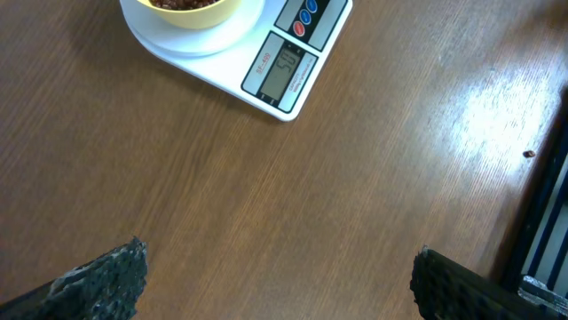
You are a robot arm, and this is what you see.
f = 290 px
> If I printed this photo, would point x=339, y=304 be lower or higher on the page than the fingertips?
lower
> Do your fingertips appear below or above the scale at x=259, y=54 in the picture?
below
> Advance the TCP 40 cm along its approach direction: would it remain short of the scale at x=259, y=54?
no
